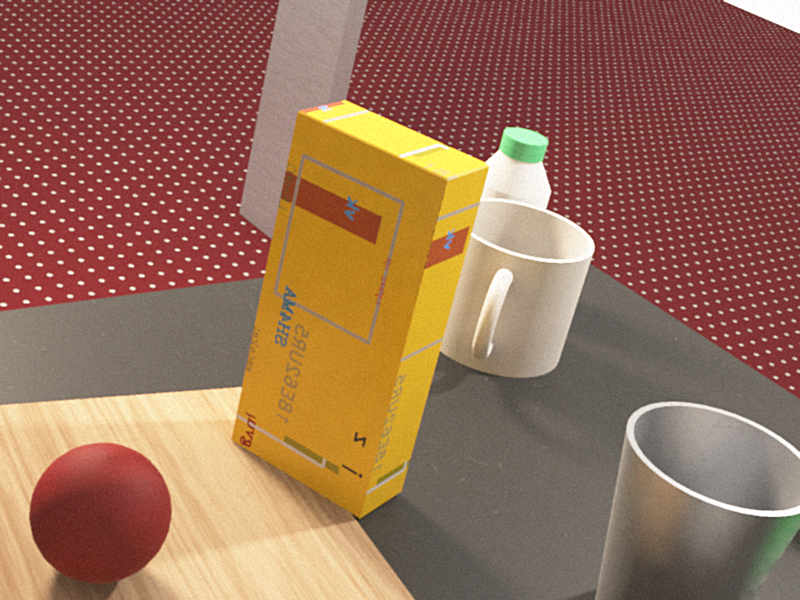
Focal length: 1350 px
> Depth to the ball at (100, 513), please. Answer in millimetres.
544
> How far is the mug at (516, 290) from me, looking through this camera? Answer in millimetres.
805
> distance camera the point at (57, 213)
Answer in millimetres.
2410
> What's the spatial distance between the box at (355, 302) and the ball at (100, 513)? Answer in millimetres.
156
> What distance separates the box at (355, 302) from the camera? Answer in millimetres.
628
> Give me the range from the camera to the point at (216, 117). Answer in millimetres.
3036
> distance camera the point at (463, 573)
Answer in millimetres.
643
